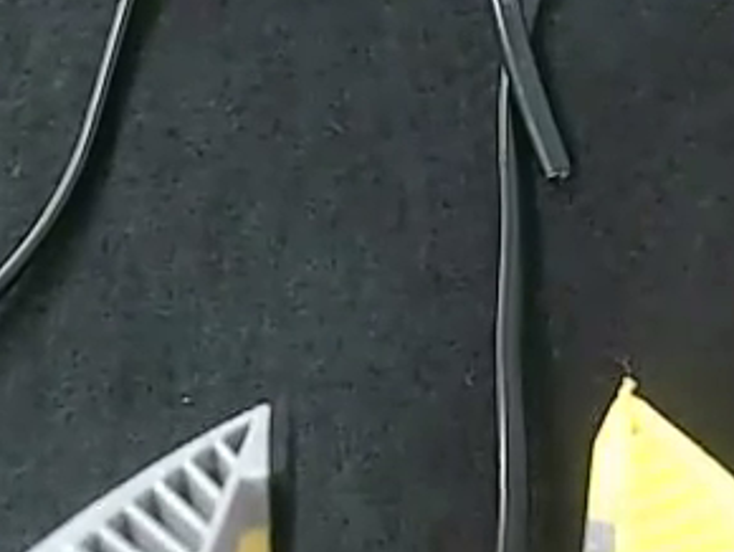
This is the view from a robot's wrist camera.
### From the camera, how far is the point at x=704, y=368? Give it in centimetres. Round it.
18

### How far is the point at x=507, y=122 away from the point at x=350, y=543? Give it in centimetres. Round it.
7

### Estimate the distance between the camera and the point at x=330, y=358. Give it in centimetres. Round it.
19

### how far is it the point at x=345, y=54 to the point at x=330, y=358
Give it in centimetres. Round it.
5

